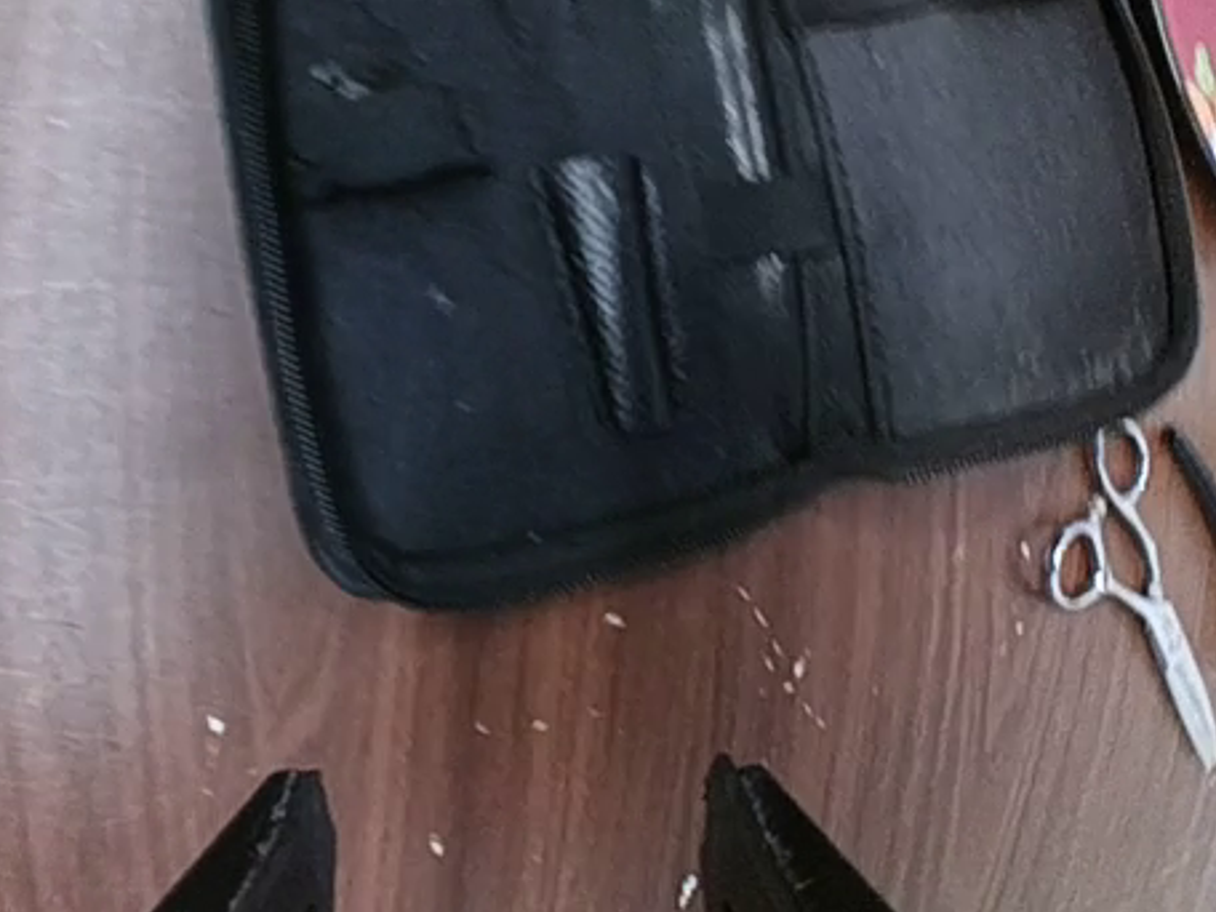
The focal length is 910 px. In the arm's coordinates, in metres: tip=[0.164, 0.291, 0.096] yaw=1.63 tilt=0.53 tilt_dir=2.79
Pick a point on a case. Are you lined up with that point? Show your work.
Case: pixel (694, 110)
Where the gripper would land: (420, 630)
Gap right in the picture ≈ 0.058 m
Gap up in the picture ≈ 0.108 m
Picture right, in the arm's axes = (cos(yaw), sin(yaw)) = (cos(1.63), sin(1.63)) = (-0.059, 0.998)
Picture up, in the arm's axes = (-sin(yaw), cos(yaw)) = (-0.998, -0.059)
Move = gap right × picture right + gap up × picture up = 0.058 × (-0.059, 0.998) + 0.108 × (-0.998, -0.059) = (-0.111, 0.052) m
Target = tip + move = (0.164, 0.291) + (-0.111, 0.052) = (0.053, 0.343) m
Length of the move = √((-0.111)² + 0.052²) = 0.123 m
Lined up (within 0.02 m)? 0.123 ≥ 0.02, so no
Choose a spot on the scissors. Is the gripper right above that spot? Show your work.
Scissors: pixel (1150, 604)
Where the gripper would land: (420, 630)
Gap right in the picture ≈ 0.216 m
Gap up in the picture ≈ -0.023 m (measured in the arm's xy plane; from this camera angle, the point appears above the landing spot)
Picture right, in the arm's axes = (cos(yaw), sin(yaw)) = (cos(1.63), sin(1.63)) = (-0.059, 0.998)
Picture up, in the arm's axes = (-sin(yaw), cos(yaw)) = (-0.998, -0.059)
Move = gap right × picture right + gap up × picture up = 0.216 × (-0.059, 0.998) + (-0.023) × (-0.998, -0.059) = (0.010, 0.217) m
Target = tip + move = (0.164, 0.291) + (0.010, 0.217) = (0.174, 0.508) m
Length of the move = √(0.010² + 0.217²) = 0.217 m
Lined up (within 0.02 m)? 0.217 ≥ 0.02, so no
